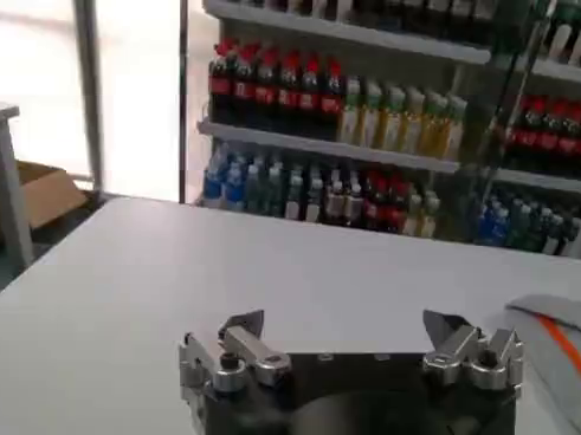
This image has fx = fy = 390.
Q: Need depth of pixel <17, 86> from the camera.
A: Looks like 198.4 centimetres.
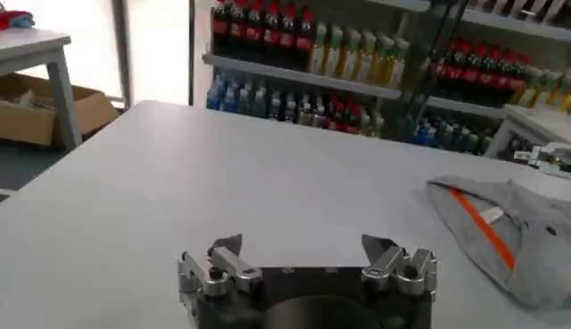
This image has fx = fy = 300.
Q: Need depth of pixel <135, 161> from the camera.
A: Looks like 40.8 centimetres.
